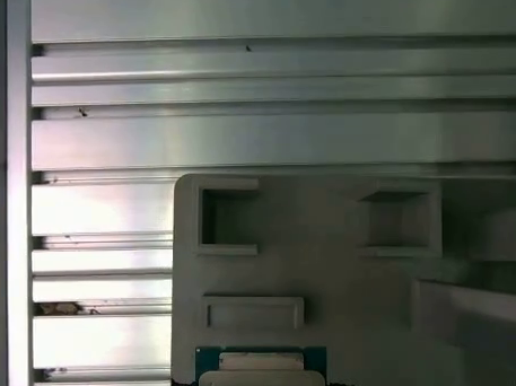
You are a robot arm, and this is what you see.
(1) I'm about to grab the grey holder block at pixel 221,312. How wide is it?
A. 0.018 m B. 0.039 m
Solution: A
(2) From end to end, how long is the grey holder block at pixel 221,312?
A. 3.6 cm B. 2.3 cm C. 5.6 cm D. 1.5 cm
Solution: C
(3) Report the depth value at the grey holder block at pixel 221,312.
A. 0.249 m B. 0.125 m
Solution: A
